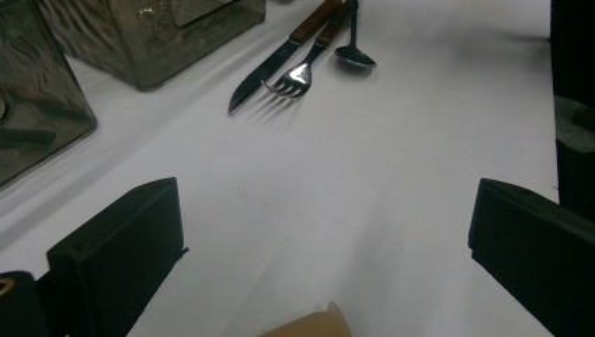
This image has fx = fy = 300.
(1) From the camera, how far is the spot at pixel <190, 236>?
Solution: It's about 0.144 metres away.
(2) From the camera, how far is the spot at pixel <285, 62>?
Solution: It's about 0.243 metres away.
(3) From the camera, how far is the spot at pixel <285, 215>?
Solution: It's about 0.156 metres away.
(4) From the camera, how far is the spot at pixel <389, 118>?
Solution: It's about 0.212 metres away.
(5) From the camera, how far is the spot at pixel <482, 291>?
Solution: It's about 0.139 metres away.
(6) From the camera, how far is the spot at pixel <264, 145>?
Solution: It's about 0.185 metres away.
